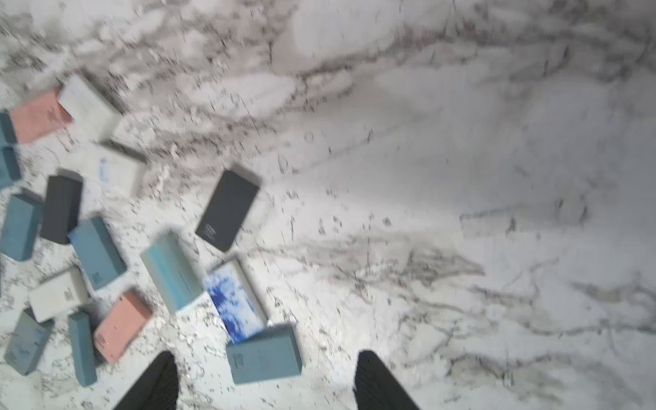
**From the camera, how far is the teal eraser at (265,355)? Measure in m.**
0.208 m

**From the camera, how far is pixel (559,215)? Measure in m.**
0.200 m

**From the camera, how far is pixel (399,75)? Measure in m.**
0.199 m

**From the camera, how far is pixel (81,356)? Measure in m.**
0.207 m

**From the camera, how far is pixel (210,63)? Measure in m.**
0.205 m

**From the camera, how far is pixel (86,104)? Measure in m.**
0.204 m

